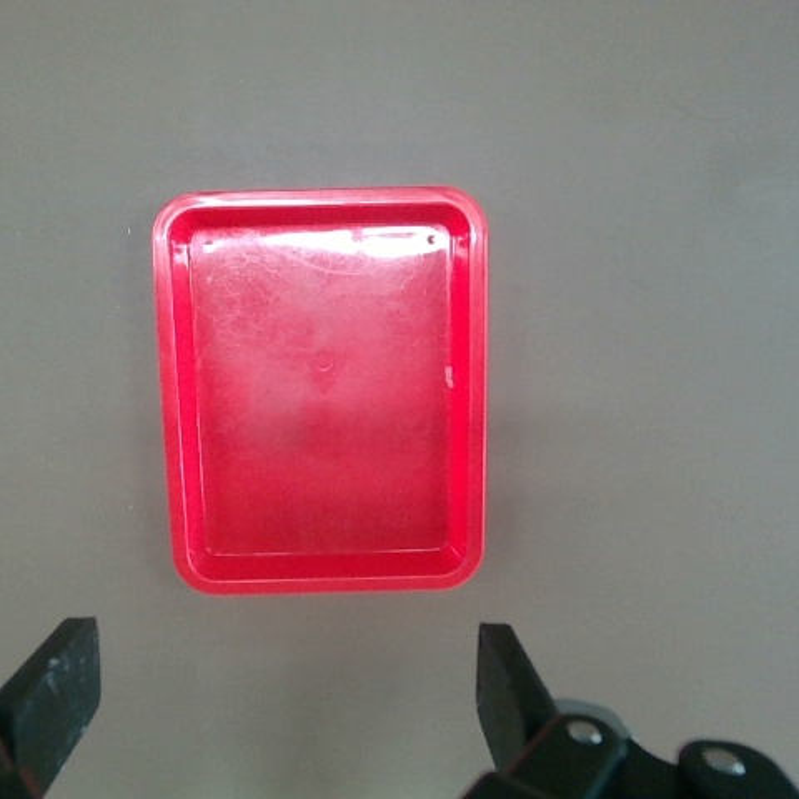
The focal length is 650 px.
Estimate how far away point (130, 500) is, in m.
0.570
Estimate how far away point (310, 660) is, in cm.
59.3
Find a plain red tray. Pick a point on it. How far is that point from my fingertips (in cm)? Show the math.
Where the fingertips would meet: pixel (294, 636), depth ≈ 16.4 cm
Plain red tray: pixel (323, 332), depth ≈ 54.6 cm
Ahead = object depth - fingertip depth = 54.6 - 16.4 = 38.2 cm
Right of the fingertips ≈ -0.1 cm
Down from the fingertips ≈ -11.9 cm
Distance = √(ahead² + right² + down²) = √(38.2² + (-0.1)² + (-11.9)²) = 40.0 cm
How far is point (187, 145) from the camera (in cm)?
52.4
